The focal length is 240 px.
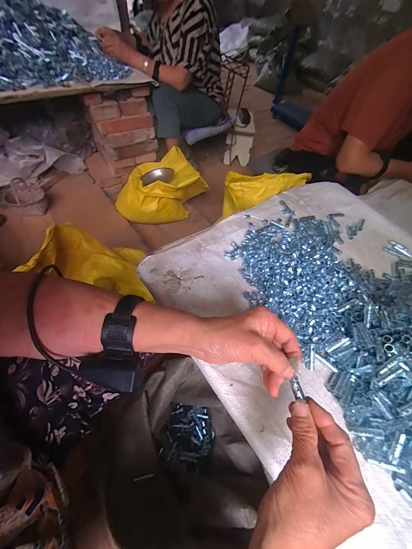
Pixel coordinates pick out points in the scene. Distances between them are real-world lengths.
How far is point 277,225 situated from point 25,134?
1432 mm

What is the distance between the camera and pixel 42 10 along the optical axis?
1154 millimetres

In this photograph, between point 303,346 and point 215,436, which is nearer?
point 303,346

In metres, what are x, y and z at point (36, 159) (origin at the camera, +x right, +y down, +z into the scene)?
(-0.822, -0.560, 1.146)

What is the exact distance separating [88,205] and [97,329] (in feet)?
3.710

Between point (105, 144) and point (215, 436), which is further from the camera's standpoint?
point (105, 144)

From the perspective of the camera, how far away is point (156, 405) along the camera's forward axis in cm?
53.0

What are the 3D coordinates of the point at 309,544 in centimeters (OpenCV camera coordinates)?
(7.8, 20.4, 17.8)

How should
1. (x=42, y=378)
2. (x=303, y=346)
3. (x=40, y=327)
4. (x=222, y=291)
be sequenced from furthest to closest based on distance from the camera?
(x=222, y=291) > (x=303, y=346) > (x=42, y=378) > (x=40, y=327)

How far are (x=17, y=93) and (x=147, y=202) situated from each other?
56.4 centimetres

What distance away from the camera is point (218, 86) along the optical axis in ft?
4.272

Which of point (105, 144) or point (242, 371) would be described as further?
point (105, 144)

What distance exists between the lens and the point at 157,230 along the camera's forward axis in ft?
4.205

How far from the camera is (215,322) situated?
26.7cm

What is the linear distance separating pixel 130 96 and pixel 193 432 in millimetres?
1323

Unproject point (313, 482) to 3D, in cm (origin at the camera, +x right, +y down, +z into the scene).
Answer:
(8.9, 17.3, 19.7)

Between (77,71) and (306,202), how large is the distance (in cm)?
111.1

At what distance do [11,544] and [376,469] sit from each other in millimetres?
415

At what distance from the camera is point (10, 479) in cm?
24.5

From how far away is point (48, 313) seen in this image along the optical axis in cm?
26.8

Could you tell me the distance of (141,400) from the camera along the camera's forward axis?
0.539 metres

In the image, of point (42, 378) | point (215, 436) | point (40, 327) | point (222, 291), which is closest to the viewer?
point (40, 327)

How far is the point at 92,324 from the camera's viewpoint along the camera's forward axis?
0.271 m
